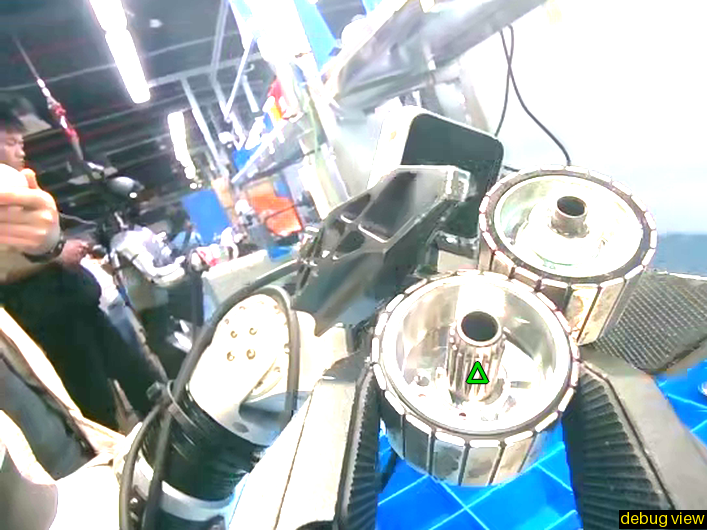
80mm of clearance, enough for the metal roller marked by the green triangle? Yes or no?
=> yes
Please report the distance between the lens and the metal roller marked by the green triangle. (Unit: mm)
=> 81mm
